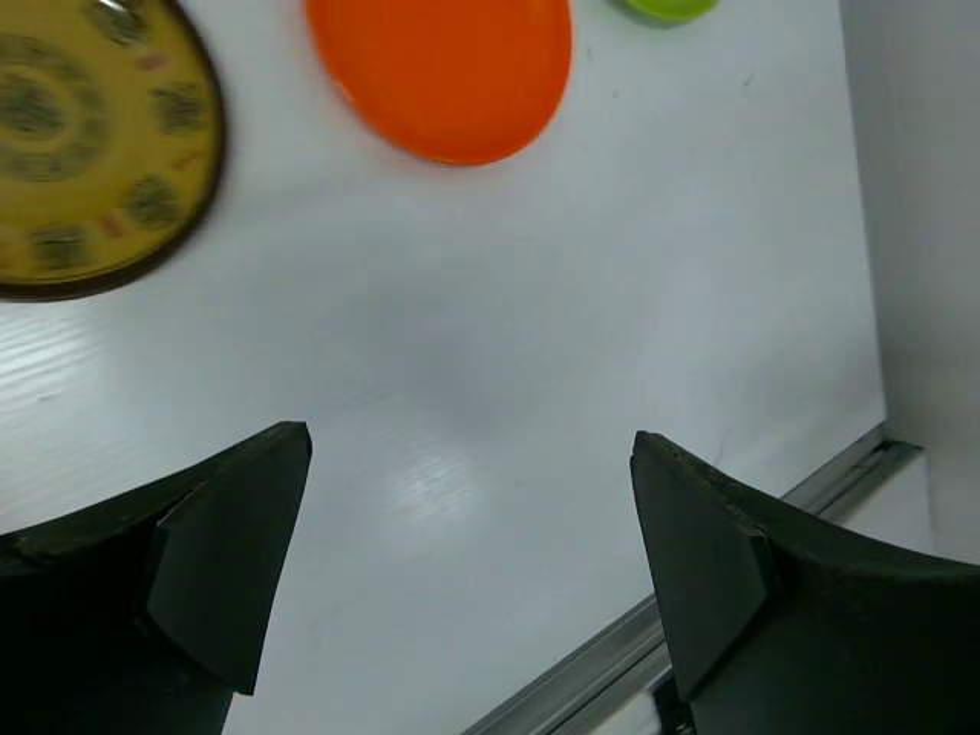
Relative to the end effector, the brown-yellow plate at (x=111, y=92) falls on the left.
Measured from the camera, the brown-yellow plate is 245 mm away.
